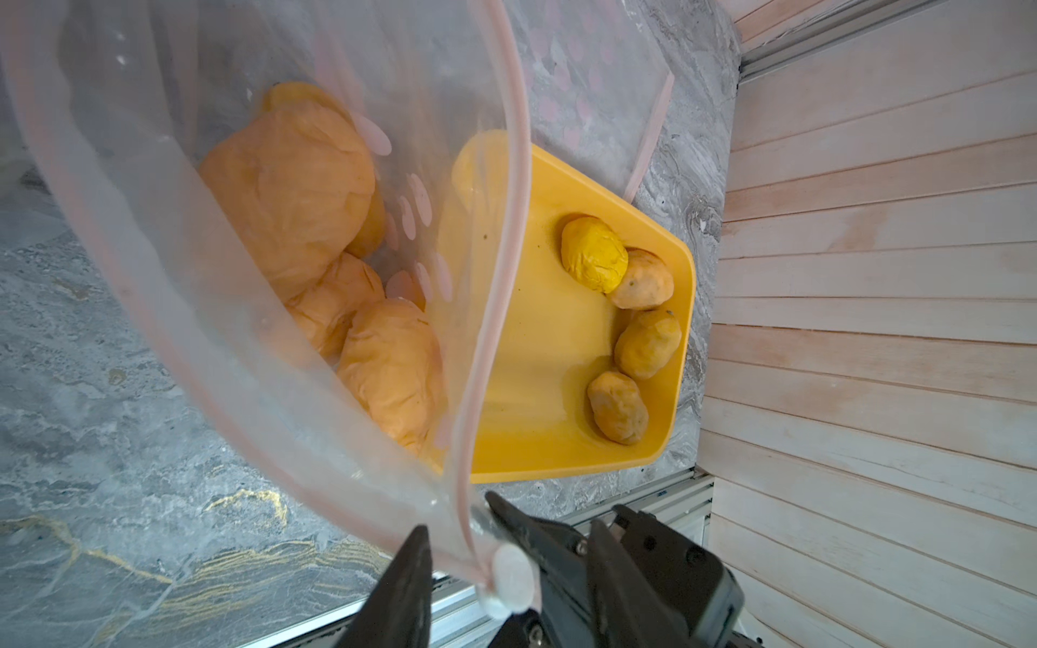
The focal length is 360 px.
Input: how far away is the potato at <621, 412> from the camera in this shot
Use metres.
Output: 0.408 metres
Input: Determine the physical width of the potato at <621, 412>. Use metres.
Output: 0.056 metres
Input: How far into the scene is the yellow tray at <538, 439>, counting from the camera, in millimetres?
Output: 379 millimetres
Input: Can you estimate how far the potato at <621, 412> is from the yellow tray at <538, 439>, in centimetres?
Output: 10.2 centimetres
